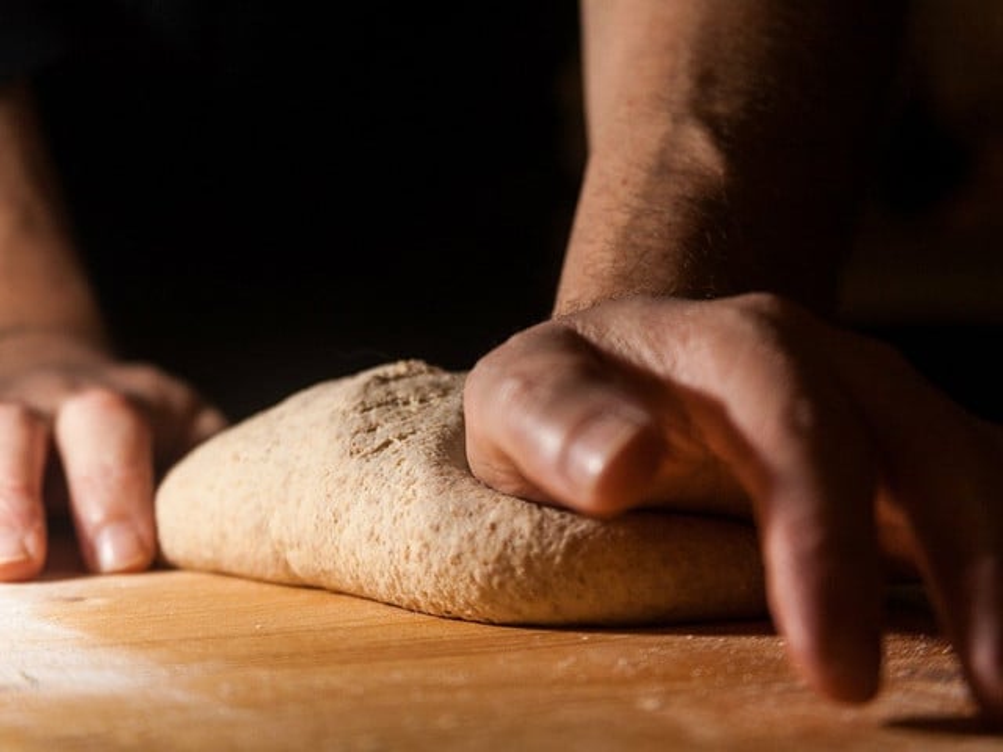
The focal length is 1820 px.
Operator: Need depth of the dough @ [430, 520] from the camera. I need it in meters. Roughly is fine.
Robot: ~0.40 m
